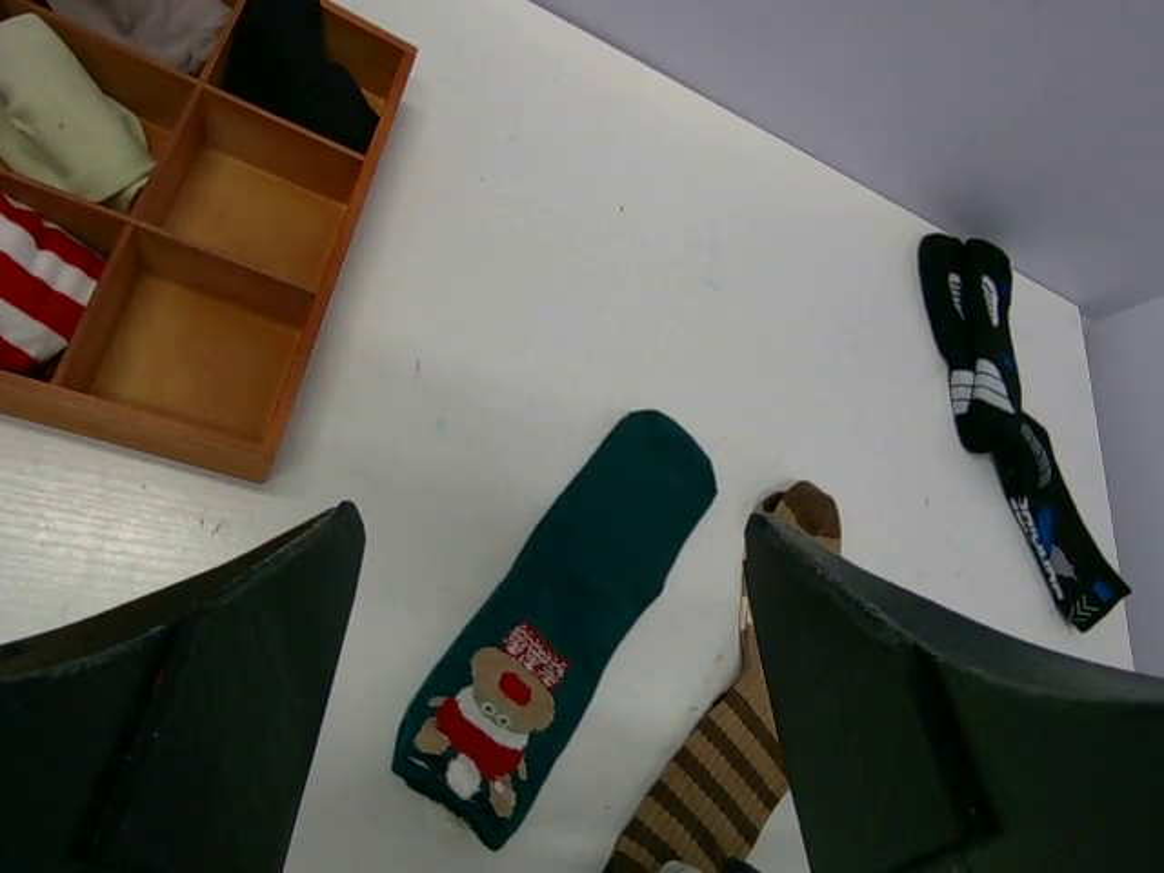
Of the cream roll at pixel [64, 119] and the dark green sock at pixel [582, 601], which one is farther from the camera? The dark green sock.
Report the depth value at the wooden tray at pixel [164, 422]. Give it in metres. Approximately 0.305 m.
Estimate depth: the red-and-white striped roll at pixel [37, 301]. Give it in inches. Approximately 11.7 in.
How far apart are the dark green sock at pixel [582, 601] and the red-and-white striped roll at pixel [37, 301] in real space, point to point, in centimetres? Approximately 30.1 cm.
